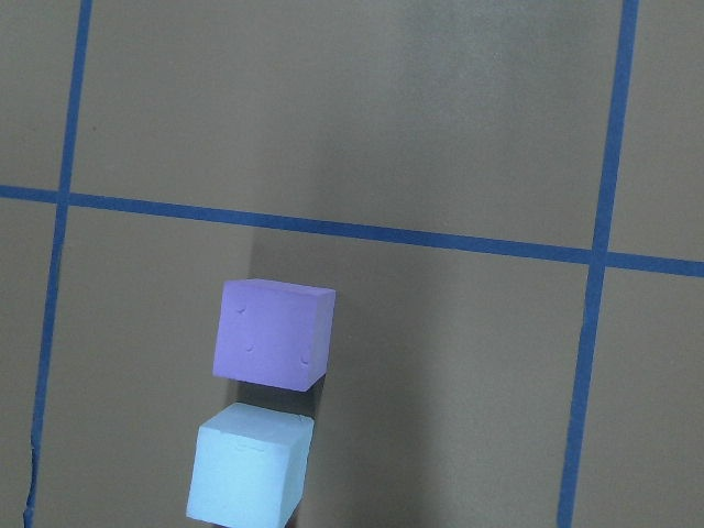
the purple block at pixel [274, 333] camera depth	31.4 cm
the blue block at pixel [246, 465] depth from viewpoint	31.3 cm
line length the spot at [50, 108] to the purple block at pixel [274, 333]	27.3 cm
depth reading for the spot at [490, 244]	35.2 cm
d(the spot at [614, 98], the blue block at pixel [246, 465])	33.8 cm
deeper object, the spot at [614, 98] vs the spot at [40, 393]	the spot at [40, 393]
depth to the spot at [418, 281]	36.0 cm
